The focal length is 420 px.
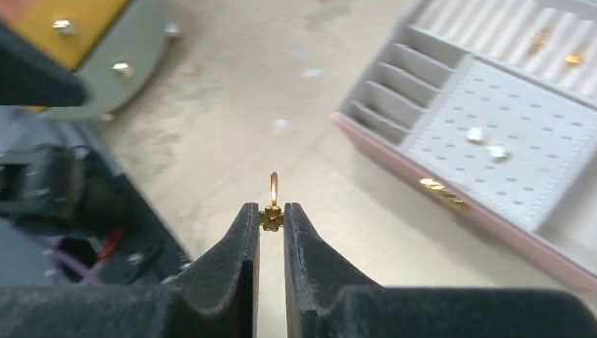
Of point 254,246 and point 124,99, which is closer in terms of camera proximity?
point 254,246

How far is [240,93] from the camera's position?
51.6cm

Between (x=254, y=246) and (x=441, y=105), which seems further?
(x=441, y=105)

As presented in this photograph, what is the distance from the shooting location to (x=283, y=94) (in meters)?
0.490

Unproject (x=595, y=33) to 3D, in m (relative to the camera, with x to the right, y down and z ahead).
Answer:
(0.218, -0.100, 0.320)

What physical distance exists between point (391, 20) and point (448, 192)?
0.231m

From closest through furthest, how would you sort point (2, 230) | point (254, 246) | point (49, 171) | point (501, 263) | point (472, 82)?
point (254, 246)
point (472, 82)
point (501, 263)
point (49, 171)
point (2, 230)

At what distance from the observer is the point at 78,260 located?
0.494 m

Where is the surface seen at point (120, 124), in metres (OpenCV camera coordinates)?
(-0.251, -0.063, 0.580)

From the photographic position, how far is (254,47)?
527mm

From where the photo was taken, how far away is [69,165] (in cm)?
43.4

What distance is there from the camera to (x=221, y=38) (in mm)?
553

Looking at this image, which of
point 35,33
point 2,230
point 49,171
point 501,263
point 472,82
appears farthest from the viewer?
point 2,230

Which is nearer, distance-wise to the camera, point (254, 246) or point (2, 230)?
point (254, 246)

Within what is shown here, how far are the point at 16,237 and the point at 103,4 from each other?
1.178ft

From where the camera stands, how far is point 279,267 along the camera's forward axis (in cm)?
8.8

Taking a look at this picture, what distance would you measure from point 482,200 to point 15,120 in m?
0.715

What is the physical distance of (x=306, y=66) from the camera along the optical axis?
0.489 m

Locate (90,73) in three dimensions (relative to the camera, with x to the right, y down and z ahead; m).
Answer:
(-0.252, -0.115, 0.495)

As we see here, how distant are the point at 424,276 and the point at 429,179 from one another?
4.08 inches

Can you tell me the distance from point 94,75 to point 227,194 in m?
0.220

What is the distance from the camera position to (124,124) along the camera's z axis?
57.7 centimetres

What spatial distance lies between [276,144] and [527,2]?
26.8cm
